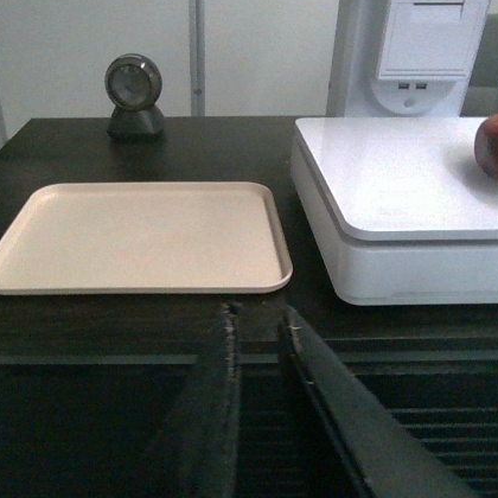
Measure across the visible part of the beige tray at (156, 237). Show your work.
Real span ≈ 30.4 cm
Endpoints: (0, 239), (282, 236)
Span in pixels = √((282 − 0)² + (239 − 236)²) = 282 px
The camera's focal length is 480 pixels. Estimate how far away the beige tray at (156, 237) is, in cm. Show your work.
Distance from the camera = focal length × real span / span in pixels = 480 × 30.4 / 282 = 51.7 cm
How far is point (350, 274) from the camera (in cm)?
39.9
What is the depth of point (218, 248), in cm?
51.5
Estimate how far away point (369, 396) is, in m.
0.072
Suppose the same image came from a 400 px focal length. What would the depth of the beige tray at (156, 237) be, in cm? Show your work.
Distance from the camera = focal length × real span / span in pixels = 400 × 30.4 / 282 = 43.1 cm
